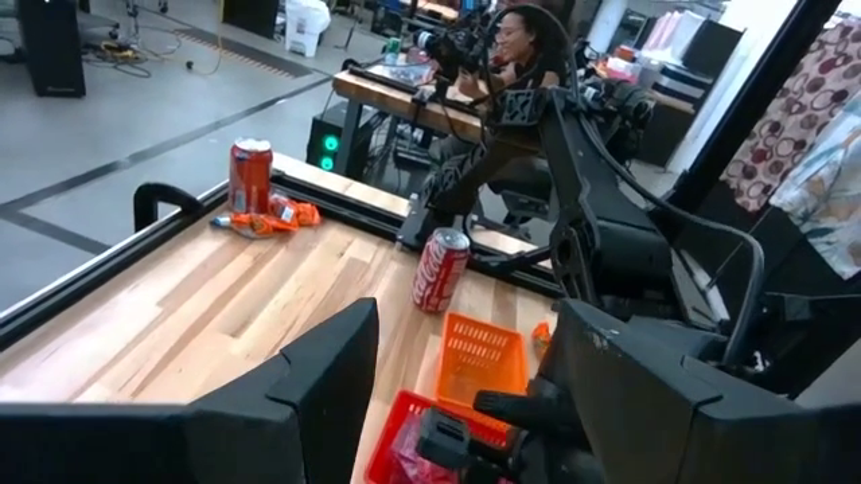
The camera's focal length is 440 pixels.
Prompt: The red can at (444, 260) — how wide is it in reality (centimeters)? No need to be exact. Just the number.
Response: 6

